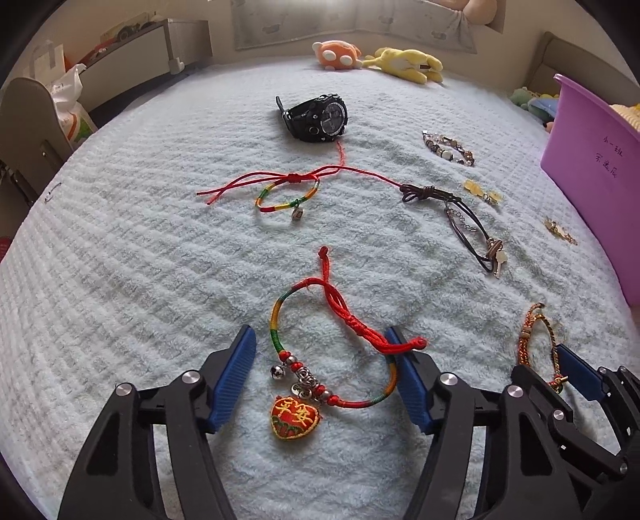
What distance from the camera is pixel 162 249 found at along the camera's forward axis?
0.479 ft

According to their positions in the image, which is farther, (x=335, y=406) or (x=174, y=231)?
(x=174, y=231)

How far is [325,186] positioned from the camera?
18.4 cm

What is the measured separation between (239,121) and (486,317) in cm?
34.2

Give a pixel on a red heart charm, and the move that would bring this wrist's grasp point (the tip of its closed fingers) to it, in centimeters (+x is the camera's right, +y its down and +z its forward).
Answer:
(295, 416), offset (-1.0, 2.4, -4.6)

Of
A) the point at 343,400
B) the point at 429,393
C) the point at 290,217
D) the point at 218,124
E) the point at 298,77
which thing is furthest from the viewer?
the point at 298,77

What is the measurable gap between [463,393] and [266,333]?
9.1 centimetres

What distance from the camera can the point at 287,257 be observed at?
0.143 meters

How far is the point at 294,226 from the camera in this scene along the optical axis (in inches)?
6.20

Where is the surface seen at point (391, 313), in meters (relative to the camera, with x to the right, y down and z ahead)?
(0.036, 0.024, 0.121)

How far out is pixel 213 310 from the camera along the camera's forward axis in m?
0.122

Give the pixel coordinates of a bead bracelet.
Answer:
(449, 148)

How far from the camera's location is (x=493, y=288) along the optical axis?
13.0 centimetres

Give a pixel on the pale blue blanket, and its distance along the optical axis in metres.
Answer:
(139,279), 0.131 metres

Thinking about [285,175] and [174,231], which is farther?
[285,175]

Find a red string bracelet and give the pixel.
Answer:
(287, 188)

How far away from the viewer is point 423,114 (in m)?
0.317

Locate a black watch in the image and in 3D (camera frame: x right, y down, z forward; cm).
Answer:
(320, 118), at (0.0, -15.0, 21.5)

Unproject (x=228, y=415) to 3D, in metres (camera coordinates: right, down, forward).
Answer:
(-0.033, 0.053, 0.072)

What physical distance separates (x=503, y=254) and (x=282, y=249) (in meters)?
0.159

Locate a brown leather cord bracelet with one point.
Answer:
[460,217]

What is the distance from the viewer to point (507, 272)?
0.137 metres

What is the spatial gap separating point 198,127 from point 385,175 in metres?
0.265
